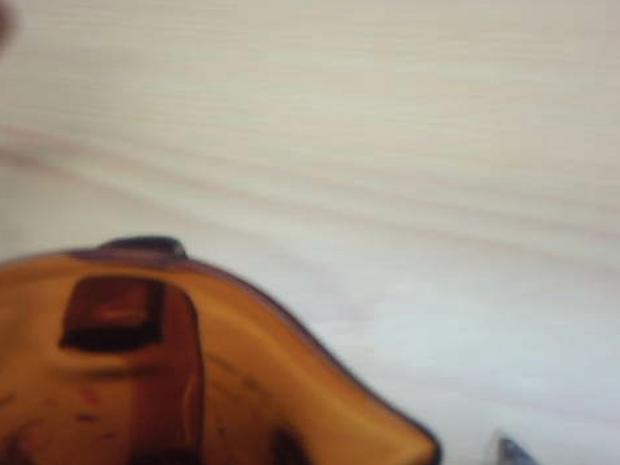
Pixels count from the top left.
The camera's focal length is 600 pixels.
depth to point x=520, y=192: 0.146 metres
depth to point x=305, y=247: 0.145 metres
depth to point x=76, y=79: 0.204 metres
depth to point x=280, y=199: 0.156 metres
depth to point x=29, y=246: 0.159 metres
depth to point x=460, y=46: 0.183 metres
